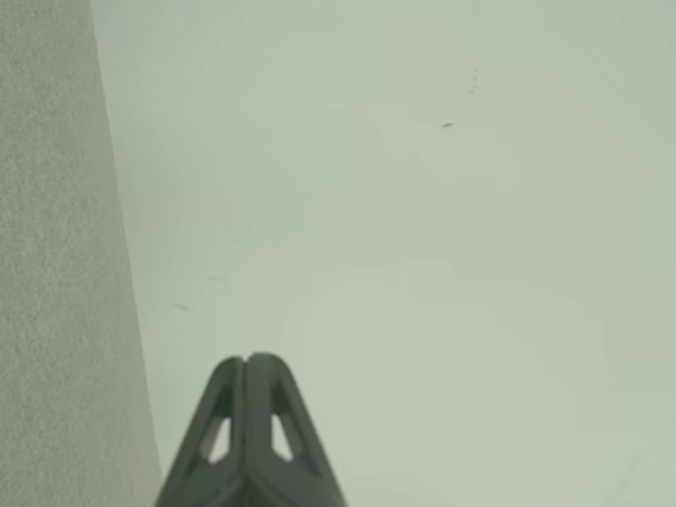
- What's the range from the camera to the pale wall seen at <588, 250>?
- ~66.8 centimeters
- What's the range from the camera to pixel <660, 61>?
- ~62.7 centimeters
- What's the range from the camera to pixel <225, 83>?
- ~59.0 centimeters
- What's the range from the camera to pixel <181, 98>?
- ~58.9 centimeters
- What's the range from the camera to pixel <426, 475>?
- ~68.9 centimeters
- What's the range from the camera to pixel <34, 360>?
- ~31.2 centimeters
